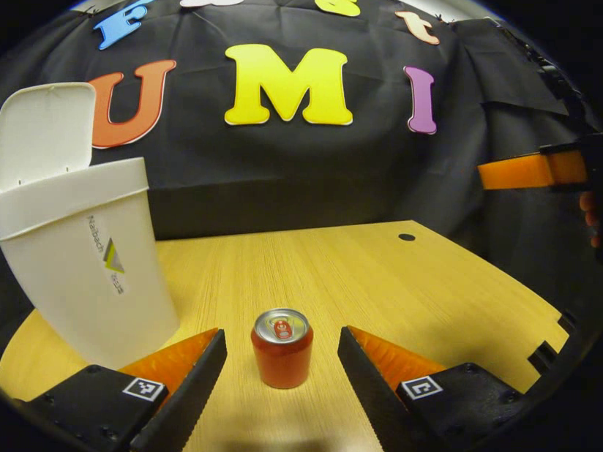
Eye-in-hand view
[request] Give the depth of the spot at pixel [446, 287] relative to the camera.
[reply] 40.7 centimeters
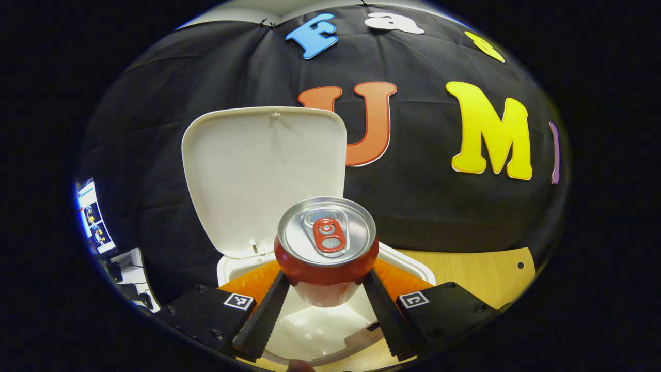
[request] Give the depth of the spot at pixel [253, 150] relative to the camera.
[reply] 14.8 centimeters
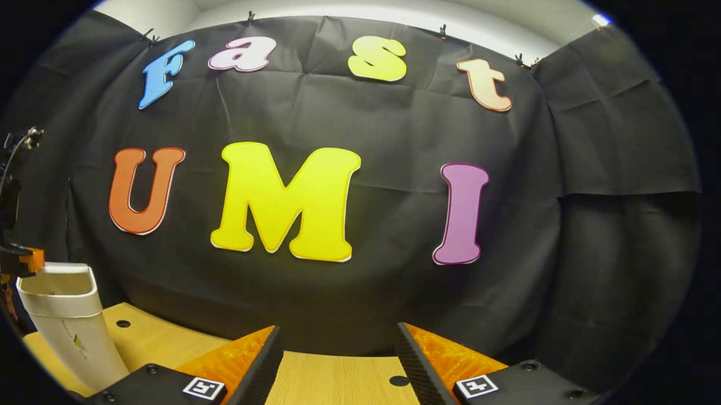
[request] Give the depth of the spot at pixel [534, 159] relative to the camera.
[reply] 64.9 centimeters
